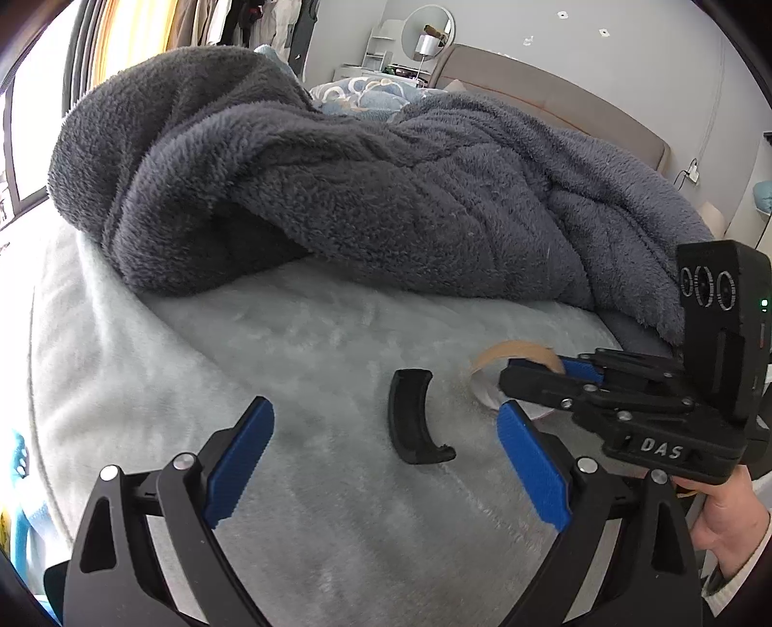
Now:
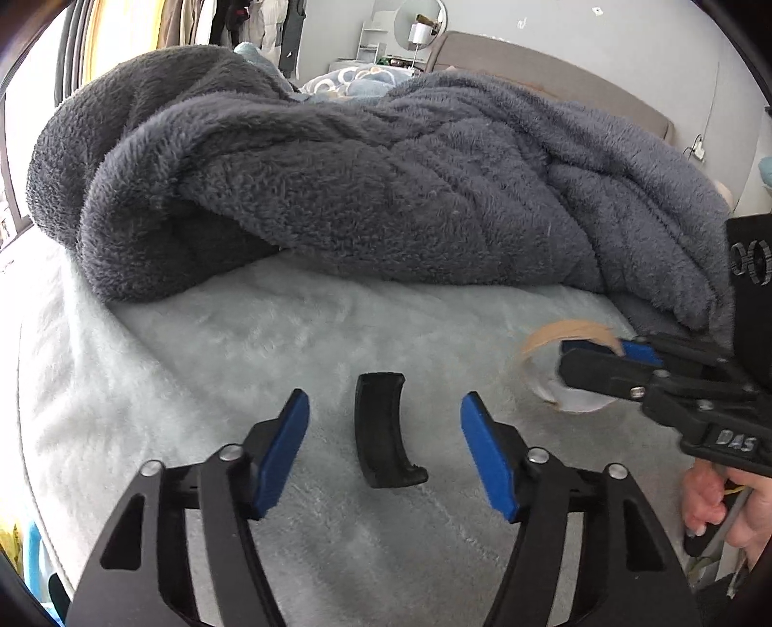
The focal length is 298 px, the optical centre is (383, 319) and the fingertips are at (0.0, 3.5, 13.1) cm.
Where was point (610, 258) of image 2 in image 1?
[600, 278]
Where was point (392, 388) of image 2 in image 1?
[421, 383]
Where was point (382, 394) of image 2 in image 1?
[412, 388]
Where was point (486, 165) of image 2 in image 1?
[496, 190]
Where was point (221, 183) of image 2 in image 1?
[276, 192]
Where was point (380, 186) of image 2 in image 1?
[409, 207]
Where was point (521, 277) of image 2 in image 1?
[521, 293]
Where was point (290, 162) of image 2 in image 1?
[338, 180]
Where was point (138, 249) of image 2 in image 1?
[182, 244]
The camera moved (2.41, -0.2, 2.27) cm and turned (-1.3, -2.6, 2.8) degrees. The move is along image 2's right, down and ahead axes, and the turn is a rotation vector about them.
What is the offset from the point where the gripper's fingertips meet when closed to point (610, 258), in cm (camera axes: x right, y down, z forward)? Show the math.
Same point in image 1: (600, 278)
Lens distortion: too large to triangulate
Depth ≈ 23.1 cm
Right of the camera ≈ 22.9 cm
Down from the camera ≈ -6.2 cm
Offset = (right, down, depth) - fingertips = (22.9, -6.2, 23.1) - (0.0, 3.5, 13.1) = (22.9, -9.7, 10.0) cm
Would the fingertips close on that exact spot? no
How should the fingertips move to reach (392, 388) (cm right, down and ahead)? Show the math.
Same point in image 1: (421, 383)
Lens distortion: small
Corrected for the turn = (421, 383) rotated by (1.3, 2.6, -2.8) degrees = (438, 374)
Disparity in x = 438 - 392 = 46 px
Pixels from centre = 438 - 383 = 55 px
Depth = (focal length * move right - pixels from centre * move ahead) / disparity = (298 * 2.41 - 55 * 2.27) / 46 = (718.18 - 124.85) / 46 = 593.33 / 46 = 12.9 cm
Right of the camera = (x - centre x) * depth / focal length = (392 - 383) * 12.9 / 298 = 0.4 cm
Down from the camera = (y - centre y) * depth / focal length = (388 - 319) * 12.9 / 298 = 3.0 cm
Offset = (right, down, depth) - fingertips = (0.4, 3.0, 12.9) - (0.0, 3.5, 13.1) = (0.4, -0.5, -0.2) cm
Would the fingertips close on that exact spot? yes
